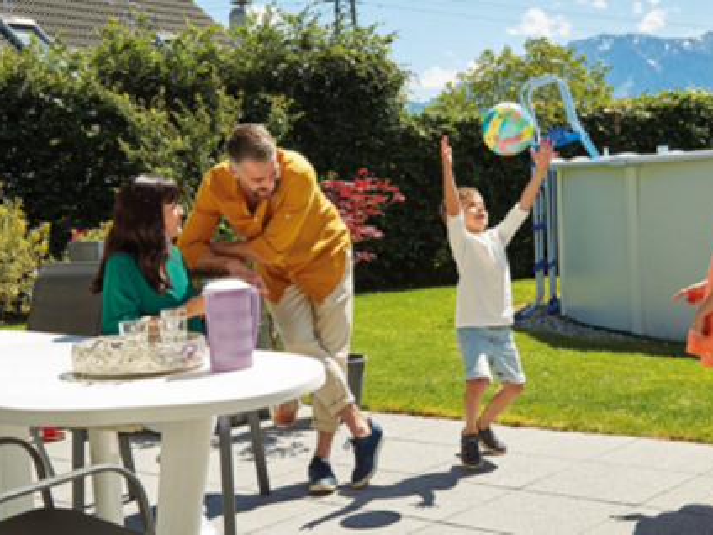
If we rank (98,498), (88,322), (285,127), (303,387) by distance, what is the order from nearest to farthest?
(303,387) < (98,498) < (88,322) < (285,127)

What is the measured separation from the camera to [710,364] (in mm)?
4484

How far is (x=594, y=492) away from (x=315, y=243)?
6.01 feet

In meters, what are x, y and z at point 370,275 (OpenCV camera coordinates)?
(0.22, 0.11, 15.59)

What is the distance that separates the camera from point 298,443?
623 cm

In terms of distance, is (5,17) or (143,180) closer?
(143,180)

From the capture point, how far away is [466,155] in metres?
15.8

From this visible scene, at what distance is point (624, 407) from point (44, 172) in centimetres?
956

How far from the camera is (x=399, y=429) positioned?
21.4ft

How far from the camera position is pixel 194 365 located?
3325 mm

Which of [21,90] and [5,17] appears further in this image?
[5,17]

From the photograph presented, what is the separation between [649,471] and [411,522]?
1.38 m

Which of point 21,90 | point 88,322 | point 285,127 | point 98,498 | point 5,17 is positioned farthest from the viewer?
point 5,17

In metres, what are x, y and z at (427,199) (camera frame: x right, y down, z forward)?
(1.09, -1.04, 15.65)

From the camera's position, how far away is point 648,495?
4.75 metres

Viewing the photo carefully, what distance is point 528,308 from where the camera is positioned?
11.8 m

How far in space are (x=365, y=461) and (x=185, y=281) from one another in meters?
1.37

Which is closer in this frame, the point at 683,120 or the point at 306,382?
the point at 306,382

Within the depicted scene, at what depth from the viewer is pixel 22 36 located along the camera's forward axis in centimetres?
2351

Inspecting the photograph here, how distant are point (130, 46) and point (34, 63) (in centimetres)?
128

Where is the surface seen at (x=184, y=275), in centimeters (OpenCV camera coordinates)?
(-75, 3, 447)

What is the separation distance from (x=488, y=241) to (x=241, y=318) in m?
2.60

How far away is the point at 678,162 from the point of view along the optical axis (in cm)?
923
